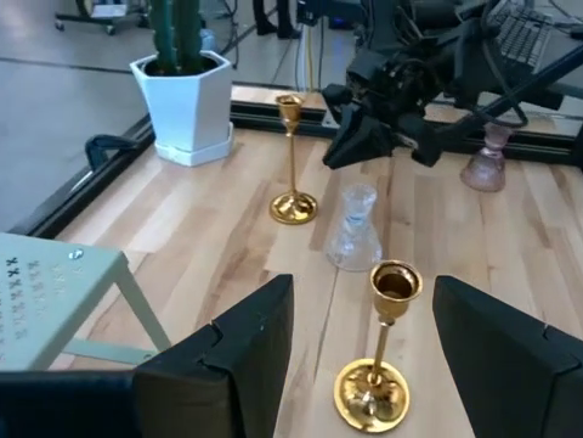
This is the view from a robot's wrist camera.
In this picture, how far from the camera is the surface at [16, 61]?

3301 mm

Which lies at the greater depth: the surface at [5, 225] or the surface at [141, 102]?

the surface at [141, 102]

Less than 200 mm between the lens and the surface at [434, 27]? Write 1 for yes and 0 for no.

0

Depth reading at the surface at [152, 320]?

335 mm

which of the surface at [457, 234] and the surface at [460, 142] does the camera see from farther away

the surface at [460, 142]

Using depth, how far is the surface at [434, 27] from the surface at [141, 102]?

2662 mm

